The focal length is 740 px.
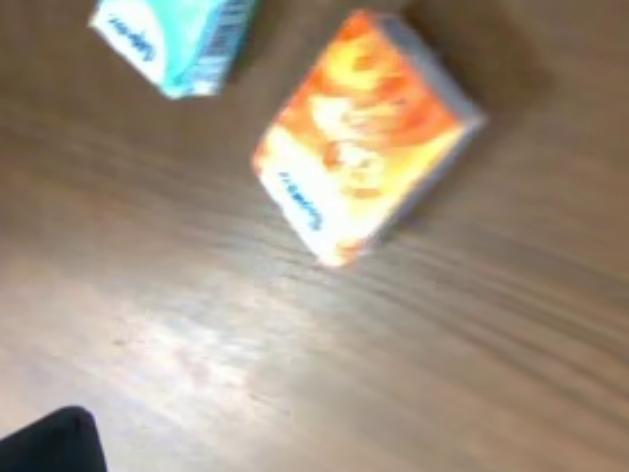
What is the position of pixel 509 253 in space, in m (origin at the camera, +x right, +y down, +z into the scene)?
(0.066, 0.006, 0.245)

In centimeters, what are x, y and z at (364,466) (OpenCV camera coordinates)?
(2.2, 9.5, 31.3)

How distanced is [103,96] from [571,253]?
23.2 cm

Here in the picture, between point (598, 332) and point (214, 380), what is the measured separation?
19.0 centimetres

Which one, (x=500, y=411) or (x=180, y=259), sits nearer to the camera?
(x=500, y=411)

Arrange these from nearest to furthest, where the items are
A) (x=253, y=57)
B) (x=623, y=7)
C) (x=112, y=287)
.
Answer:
(x=623, y=7)
(x=253, y=57)
(x=112, y=287)

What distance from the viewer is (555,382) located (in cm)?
24.6

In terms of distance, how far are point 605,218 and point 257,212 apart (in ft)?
0.49

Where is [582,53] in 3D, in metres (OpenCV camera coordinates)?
(0.081, -0.056, 0.212)

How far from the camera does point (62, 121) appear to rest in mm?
385

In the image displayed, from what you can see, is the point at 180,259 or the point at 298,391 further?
the point at 180,259

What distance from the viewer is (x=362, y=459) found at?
313mm

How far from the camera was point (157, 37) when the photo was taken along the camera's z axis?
0.29 metres

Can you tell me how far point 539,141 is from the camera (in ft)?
0.75

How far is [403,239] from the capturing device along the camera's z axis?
27.2 cm

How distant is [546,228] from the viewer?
0.23 m

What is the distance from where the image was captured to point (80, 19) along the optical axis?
0.36 meters

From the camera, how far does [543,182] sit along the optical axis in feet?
0.76

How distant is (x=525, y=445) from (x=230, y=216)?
6.04 inches

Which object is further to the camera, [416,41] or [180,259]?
[180,259]

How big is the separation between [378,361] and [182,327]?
0.361 feet

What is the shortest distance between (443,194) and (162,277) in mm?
161

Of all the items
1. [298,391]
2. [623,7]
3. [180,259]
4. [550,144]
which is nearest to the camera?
[623,7]
